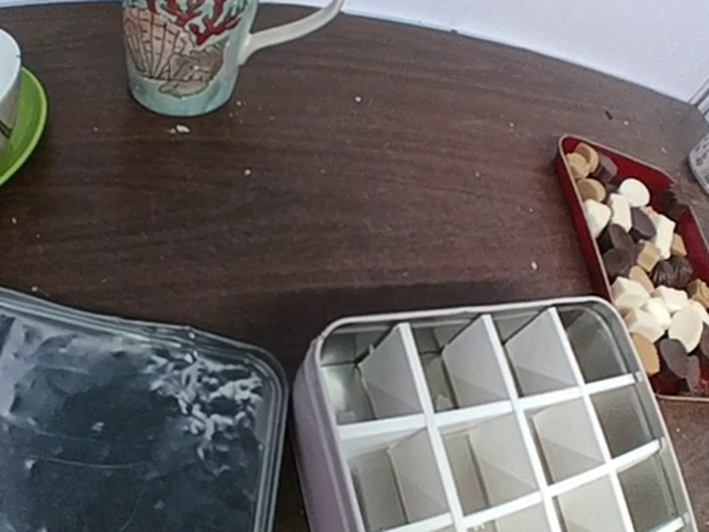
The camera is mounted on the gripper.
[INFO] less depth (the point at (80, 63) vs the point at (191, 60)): point at (191, 60)
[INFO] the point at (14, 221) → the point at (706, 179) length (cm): 66.0
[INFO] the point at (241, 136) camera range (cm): 33.4
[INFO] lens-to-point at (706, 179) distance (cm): 51.9
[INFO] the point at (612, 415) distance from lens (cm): 26.3
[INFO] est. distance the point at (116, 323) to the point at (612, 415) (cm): 26.7
